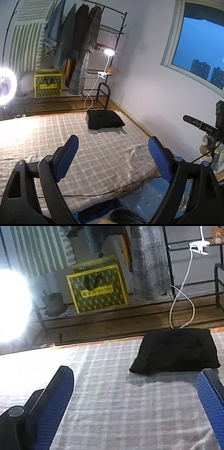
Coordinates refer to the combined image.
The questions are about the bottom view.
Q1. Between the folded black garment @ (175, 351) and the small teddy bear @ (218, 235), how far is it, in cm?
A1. Roughly 82.6 centimeters in a straight line.

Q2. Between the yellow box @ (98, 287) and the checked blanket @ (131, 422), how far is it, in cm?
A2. Roughly 90.0 centimeters in a straight line.

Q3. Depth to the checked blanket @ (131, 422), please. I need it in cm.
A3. 46.4 centimeters, roughly.

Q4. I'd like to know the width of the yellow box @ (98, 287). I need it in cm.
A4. 32.4 centimeters or so.

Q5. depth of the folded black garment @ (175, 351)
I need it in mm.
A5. 624 millimeters or so.

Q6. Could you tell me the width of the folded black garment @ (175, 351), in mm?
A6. Looks like 239 millimeters.

